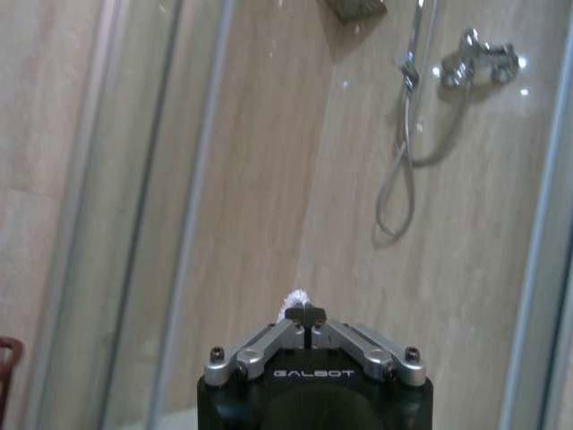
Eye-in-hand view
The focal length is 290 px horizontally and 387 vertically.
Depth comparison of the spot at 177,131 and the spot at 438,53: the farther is the spot at 438,53.
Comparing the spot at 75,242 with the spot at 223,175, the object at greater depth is the spot at 223,175.
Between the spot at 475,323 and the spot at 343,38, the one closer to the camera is the spot at 475,323.
